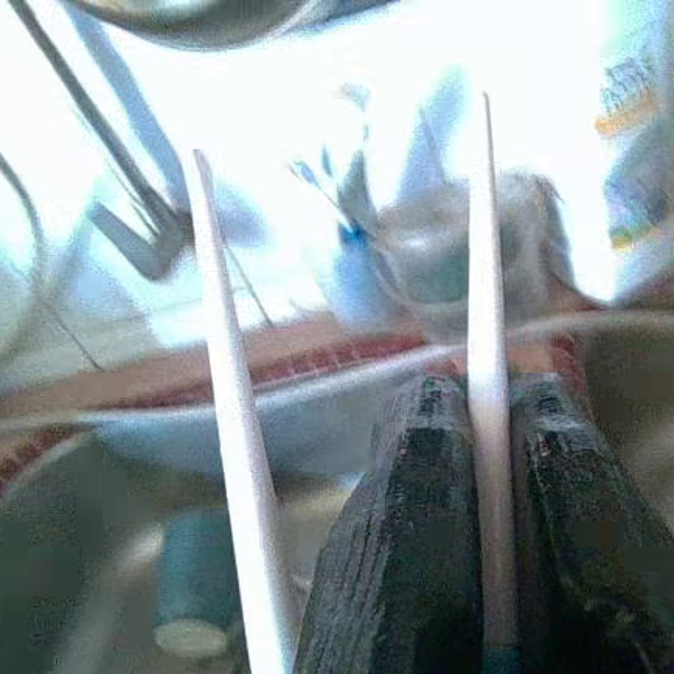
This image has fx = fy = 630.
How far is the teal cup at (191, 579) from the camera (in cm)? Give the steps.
Real span ≈ 12.1 cm
Edges: (184, 511), (201, 659)
Span in pixels = √((201 − 184)² + (659 − 511)²) = 149 px
Depth = focal length × real span / span in pixels = 630 × 12.1 / 149 = 51.2 cm
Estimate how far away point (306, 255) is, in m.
0.518
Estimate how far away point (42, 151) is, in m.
0.469
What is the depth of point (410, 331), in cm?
49.1
